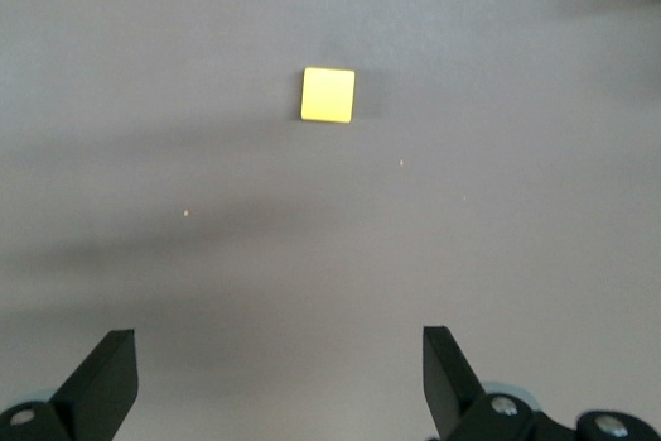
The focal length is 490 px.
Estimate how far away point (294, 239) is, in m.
0.550
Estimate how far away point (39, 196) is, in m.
0.547
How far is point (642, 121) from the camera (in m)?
0.518
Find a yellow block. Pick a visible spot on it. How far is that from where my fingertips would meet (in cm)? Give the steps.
Where the fingertips would meet: at (280, 336), depth: about 16.4 cm
Yellow block: at (327, 95), depth: about 47.7 cm
Ahead = object depth - fingertip depth = 47.7 - 16.4 = 31.3 cm
Right of the fingertips: about 2.6 cm
Down from the fingertips: about -12.1 cm
Total distance = sqrt(ahead^2 + right^2 + down^2) = sqrt(31.3^2 + 2.6^2 + (-12.1)^2) = 33.7 cm
